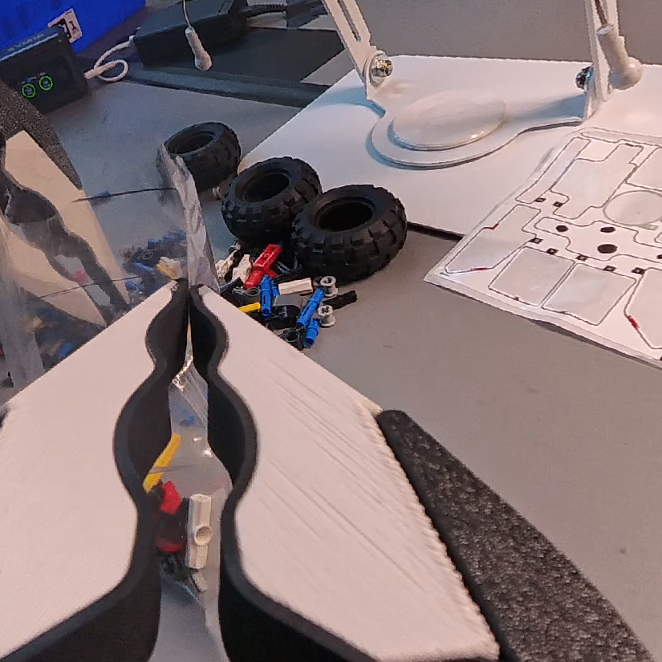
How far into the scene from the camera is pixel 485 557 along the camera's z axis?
3.10 inches

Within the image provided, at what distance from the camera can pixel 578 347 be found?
10.80 inches

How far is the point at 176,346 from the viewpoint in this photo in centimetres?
12.0

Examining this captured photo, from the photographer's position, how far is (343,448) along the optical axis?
0.301ft

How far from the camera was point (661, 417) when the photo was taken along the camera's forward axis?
24.7 centimetres

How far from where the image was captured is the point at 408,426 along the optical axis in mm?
98

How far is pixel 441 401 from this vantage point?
0.872ft

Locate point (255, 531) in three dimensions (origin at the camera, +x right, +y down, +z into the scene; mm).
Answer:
(-10, 24, 76)

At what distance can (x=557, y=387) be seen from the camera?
26.2 centimetres

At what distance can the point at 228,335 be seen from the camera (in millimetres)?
114
